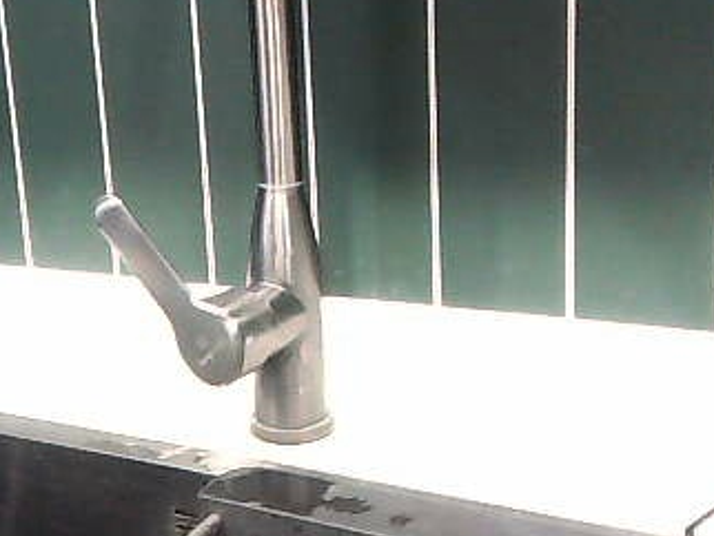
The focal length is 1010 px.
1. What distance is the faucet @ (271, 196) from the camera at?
Roughly 21.0 inches.
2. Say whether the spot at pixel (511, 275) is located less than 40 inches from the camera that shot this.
Yes.
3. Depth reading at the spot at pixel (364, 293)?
Maybe 24.6 inches.
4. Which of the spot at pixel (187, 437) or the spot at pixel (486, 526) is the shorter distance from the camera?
Closer: the spot at pixel (486, 526)
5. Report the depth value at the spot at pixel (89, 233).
Estimated at 27.5 inches.
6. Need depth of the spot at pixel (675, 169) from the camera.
The camera is 21.0 inches from the spot at pixel (675, 169).
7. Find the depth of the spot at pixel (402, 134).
About 23.1 inches from the camera.
